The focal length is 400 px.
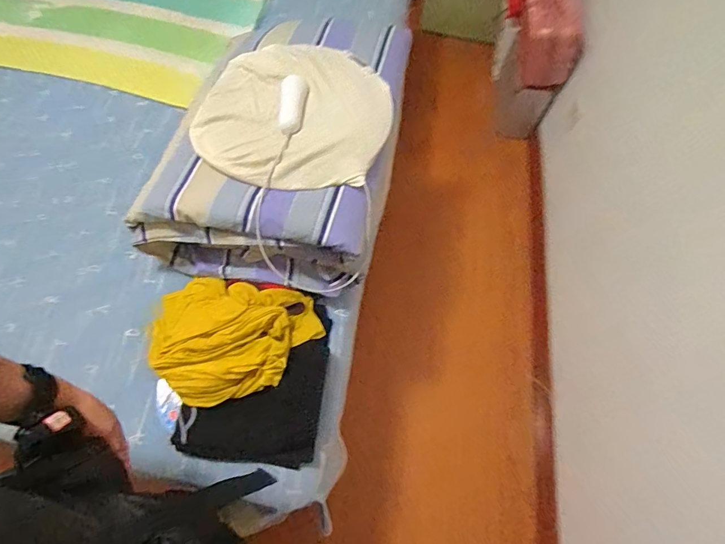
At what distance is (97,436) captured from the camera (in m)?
0.488

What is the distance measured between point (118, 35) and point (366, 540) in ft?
5.706

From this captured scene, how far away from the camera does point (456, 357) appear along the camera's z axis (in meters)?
1.494

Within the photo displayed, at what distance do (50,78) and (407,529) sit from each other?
1630 millimetres

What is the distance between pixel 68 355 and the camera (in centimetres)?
78.9

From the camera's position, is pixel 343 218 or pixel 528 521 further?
pixel 528 521

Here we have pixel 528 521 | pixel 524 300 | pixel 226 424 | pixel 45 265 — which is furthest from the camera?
pixel 524 300

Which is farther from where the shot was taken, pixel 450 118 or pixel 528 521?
pixel 450 118

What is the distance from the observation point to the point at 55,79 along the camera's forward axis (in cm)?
103.8

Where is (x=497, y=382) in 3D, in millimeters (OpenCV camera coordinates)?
(451, 367, 1406)

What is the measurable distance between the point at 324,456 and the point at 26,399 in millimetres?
486

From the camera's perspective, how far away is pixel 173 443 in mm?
722

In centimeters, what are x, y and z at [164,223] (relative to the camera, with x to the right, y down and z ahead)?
(-38.1, -9.4, 75.7)

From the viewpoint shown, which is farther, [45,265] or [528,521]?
[528,521]

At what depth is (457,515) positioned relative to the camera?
1.240 meters

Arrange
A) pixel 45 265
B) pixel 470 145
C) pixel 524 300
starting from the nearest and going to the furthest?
pixel 45 265 < pixel 524 300 < pixel 470 145

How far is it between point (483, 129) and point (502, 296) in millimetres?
748

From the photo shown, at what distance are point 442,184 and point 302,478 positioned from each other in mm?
1332

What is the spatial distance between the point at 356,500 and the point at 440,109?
156.3 cm

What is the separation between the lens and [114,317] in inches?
32.74

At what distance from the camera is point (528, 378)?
54.34 inches

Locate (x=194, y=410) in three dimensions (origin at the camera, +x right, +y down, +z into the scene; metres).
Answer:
(-0.305, 0.248, 0.725)

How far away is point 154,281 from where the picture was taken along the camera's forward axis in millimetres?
876
